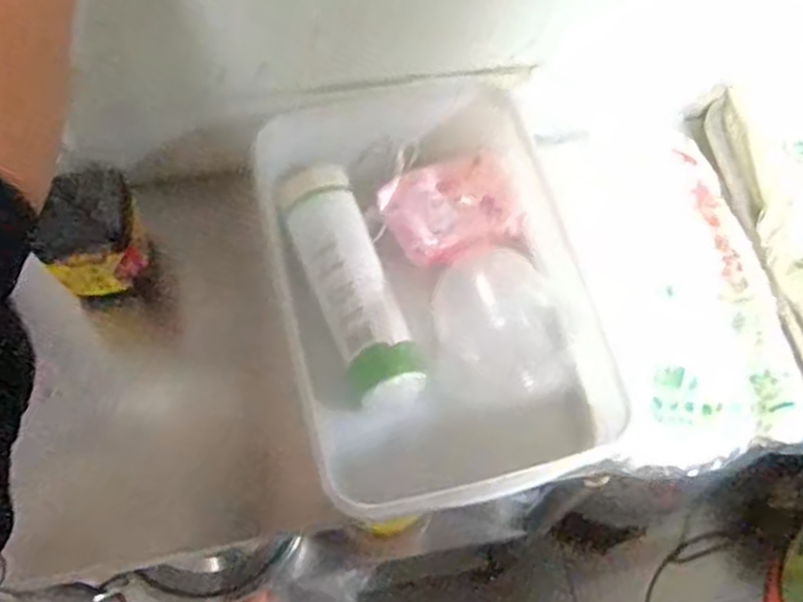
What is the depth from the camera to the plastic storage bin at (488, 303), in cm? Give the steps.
Edge pixels: (388, 93), (491, 499)
Real span across the view: about 40.7 cm
Apparent span = sqrt((491 - 388)^2 + (499 - 93)^2) = 419 px
Focal length: about 770 px
Depth = focal length * real span / apparent span = 770 * 40.7 / 419 = 74.8 cm
